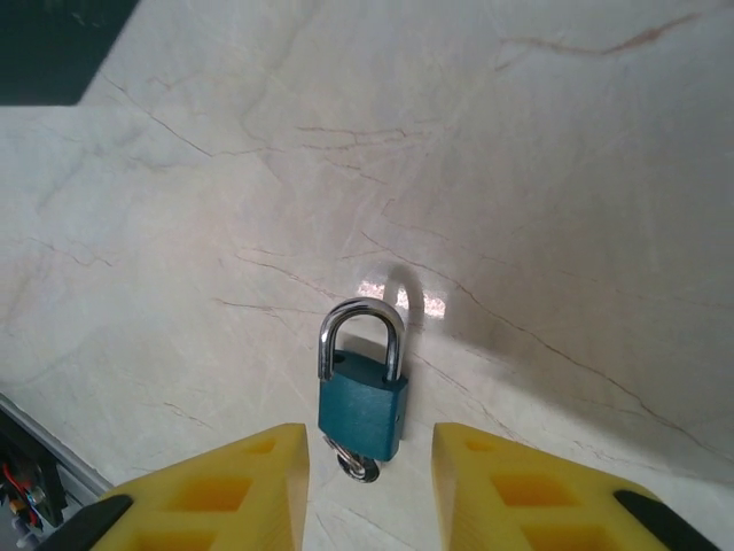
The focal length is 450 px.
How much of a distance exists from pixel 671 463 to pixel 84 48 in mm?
195

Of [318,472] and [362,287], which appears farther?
[318,472]

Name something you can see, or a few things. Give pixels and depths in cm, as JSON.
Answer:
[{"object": "key", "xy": [357, 466], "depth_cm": 13.2}, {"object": "padlock", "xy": [362, 396], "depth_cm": 11.8}]

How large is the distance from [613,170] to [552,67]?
0.071 feet

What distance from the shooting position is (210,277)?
15.5 centimetres

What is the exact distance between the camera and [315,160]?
0.380 feet

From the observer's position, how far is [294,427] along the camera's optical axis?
3.43 inches

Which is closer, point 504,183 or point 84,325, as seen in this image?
point 504,183

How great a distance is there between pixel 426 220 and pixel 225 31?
7.5 centimetres

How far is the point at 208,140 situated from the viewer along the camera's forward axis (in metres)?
0.14

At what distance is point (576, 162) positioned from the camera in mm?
83

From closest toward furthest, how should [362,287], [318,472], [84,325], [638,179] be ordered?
[638,179]
[362,287]
[318,472]
[84,325]

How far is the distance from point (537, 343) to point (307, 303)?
6.5 centimetres

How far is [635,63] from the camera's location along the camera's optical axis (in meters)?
0.07

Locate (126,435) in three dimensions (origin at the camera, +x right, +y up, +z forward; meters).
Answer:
(-0.125, -0.084, 0.237)

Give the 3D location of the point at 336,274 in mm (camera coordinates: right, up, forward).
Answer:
(-7, 1, 124)

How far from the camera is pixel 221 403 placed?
0.18 metres

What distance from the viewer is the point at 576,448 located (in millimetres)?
101
